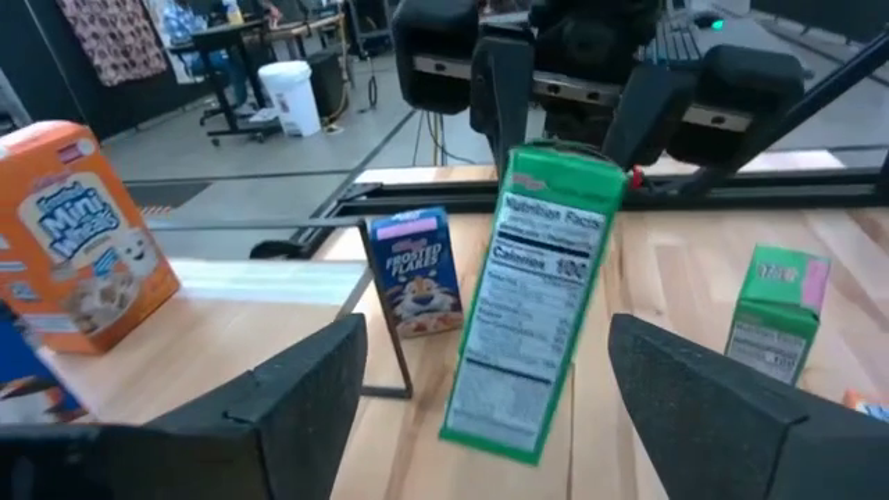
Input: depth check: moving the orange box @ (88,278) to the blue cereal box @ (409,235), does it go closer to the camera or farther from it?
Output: farther
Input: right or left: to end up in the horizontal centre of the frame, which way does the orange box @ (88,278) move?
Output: right
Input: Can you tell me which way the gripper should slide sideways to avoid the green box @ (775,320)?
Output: left
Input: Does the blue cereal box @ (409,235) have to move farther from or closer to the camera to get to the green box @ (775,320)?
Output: closer
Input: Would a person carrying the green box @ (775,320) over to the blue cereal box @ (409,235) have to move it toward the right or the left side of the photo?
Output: left
